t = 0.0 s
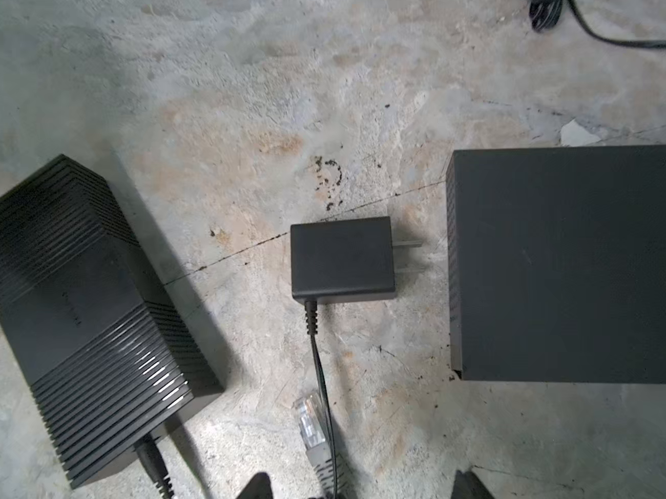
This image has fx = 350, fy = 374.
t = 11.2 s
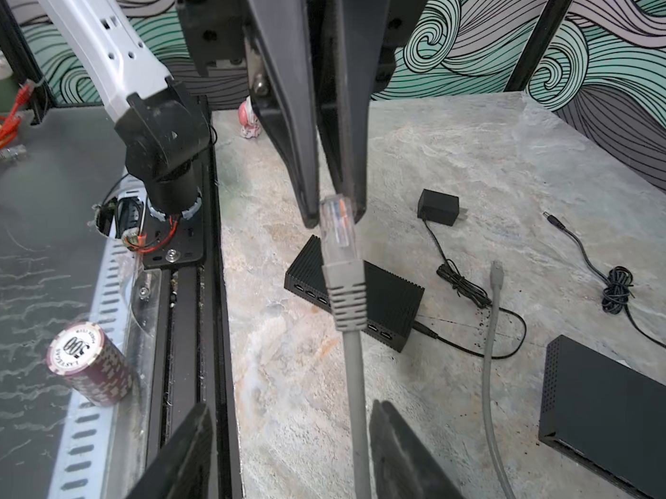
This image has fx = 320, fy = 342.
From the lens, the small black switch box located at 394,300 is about 33.8 centimeters away.
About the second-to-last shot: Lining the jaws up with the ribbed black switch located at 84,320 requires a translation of 13.0 centimeters to the left and 0.3 centimeters up.
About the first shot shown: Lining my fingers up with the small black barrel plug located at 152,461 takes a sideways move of 9.6 centimeters to the left.
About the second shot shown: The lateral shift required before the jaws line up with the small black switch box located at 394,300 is 11.2 centimeters to the right.
